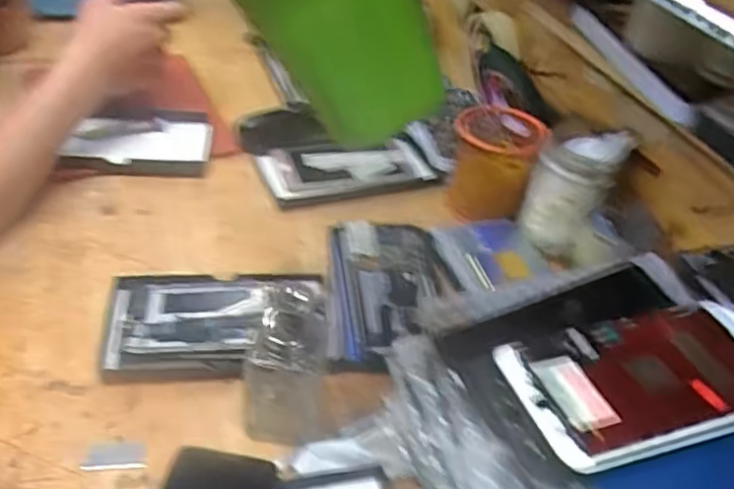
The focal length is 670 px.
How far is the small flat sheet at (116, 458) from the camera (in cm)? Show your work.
Endpoints: (80, 464), (145, 461)
True span ≈ 4.5 cm
Span in the image = √((145 − 80)² + (464 − 461)²) = 65 px
Depth = focal length × true span / span in the image = 670 × 4.5 / 65 = 46.4 cm
